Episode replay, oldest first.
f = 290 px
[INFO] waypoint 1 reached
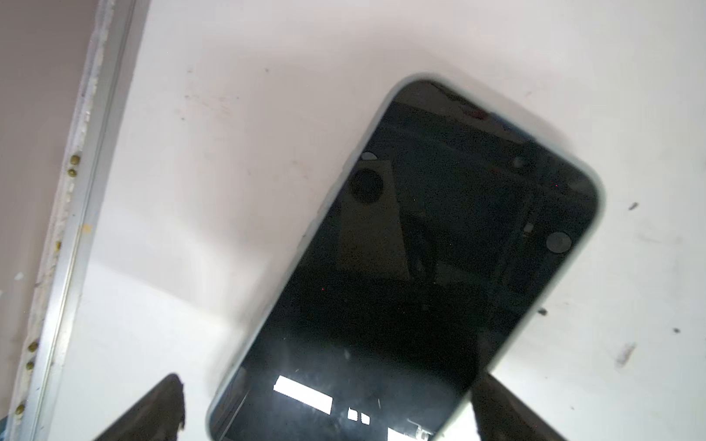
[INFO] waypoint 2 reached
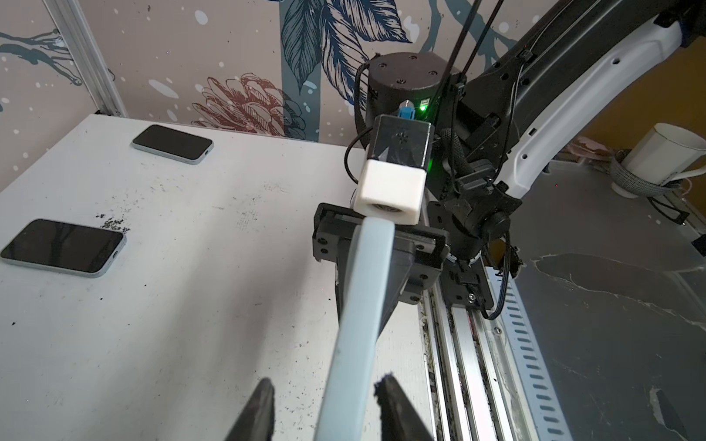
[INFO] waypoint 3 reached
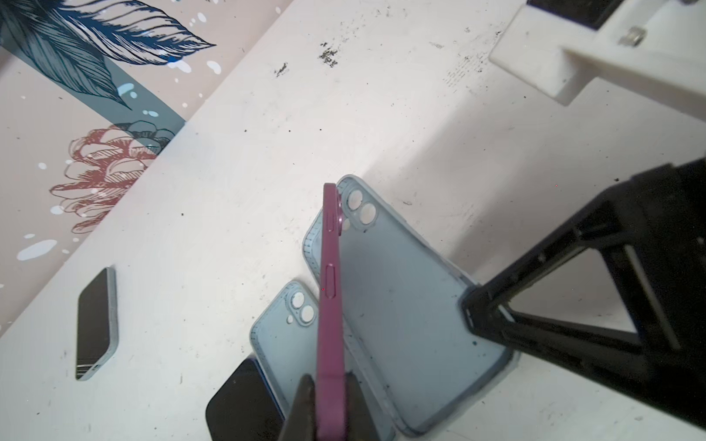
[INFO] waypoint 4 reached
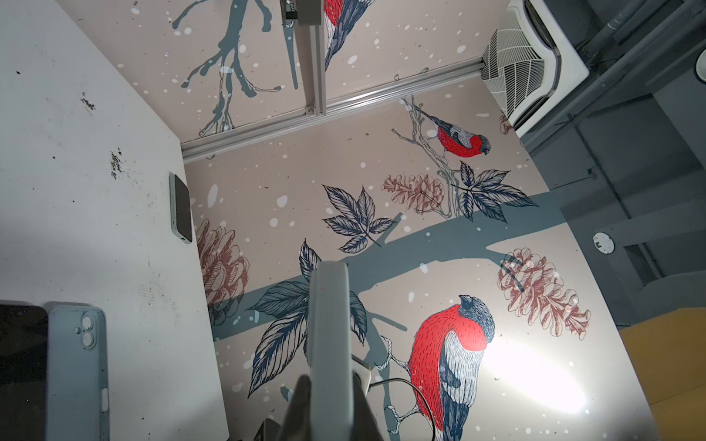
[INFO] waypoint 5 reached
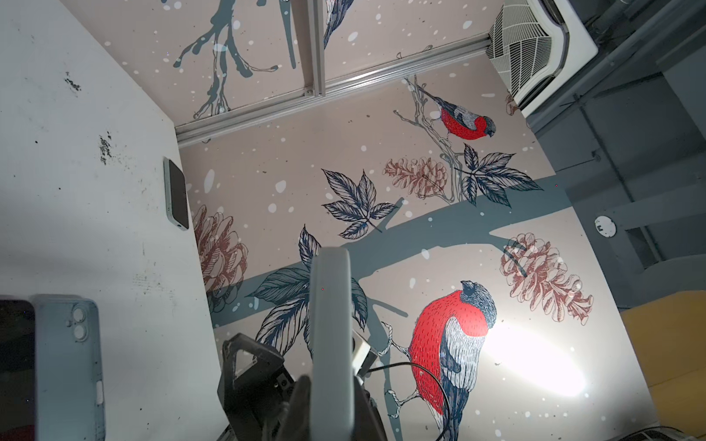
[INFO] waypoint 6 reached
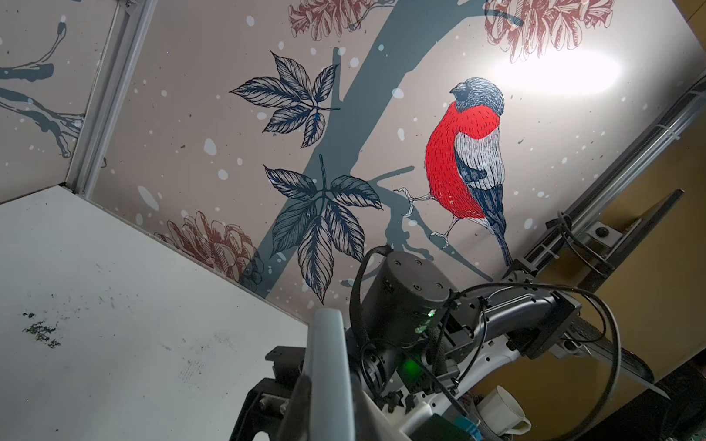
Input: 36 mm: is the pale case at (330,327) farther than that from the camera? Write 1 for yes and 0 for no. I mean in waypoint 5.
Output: 1
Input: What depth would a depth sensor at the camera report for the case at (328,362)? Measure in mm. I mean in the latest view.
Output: It's about 84 mm away.
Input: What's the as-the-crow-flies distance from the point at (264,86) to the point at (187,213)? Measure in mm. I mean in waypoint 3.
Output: Around 231 mm, point to point.
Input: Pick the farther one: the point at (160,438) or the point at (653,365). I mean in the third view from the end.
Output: That's the point at (653,365).
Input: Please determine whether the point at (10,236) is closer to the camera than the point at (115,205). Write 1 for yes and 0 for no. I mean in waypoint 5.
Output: 1
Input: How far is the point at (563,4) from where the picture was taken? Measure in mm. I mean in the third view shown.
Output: 108 mm.
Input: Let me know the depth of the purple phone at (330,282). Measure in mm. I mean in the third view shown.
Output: It's 109 mm away.
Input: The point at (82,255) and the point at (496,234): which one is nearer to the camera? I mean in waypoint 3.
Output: The point at (496,234) is closer to the camera.
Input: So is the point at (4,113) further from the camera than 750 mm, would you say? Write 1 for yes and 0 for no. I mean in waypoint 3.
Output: 0
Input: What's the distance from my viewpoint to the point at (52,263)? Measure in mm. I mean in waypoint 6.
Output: 446 mm from the camera.
